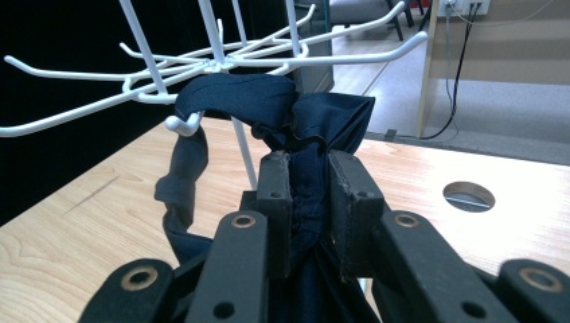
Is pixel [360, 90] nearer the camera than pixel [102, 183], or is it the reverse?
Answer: pixel [102, 183]
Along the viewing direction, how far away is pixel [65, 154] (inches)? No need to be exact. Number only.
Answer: 40
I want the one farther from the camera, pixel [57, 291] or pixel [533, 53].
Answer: pixel [533, 53]
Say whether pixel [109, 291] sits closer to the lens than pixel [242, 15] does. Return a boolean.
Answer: true
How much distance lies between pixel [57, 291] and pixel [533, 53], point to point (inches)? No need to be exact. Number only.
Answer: 58
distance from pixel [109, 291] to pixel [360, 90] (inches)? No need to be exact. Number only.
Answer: 86
